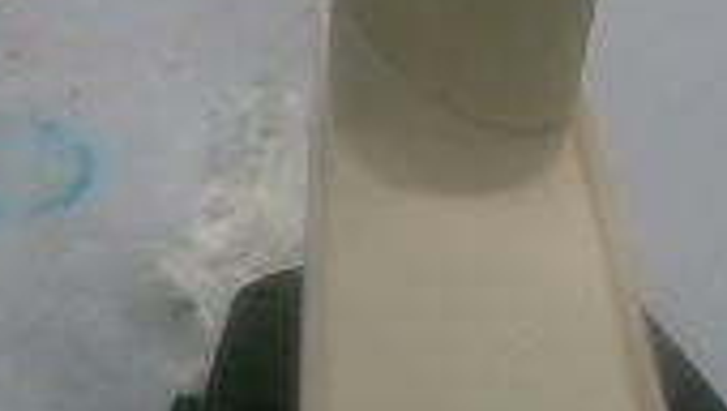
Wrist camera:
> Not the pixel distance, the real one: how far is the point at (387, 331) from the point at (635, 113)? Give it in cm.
23.5
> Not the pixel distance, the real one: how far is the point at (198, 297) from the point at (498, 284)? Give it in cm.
16.0
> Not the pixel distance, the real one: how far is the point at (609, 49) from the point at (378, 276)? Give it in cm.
25.6
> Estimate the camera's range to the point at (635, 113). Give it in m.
0.300
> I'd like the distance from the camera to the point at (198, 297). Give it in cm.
23.6
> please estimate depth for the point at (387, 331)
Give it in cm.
8.3
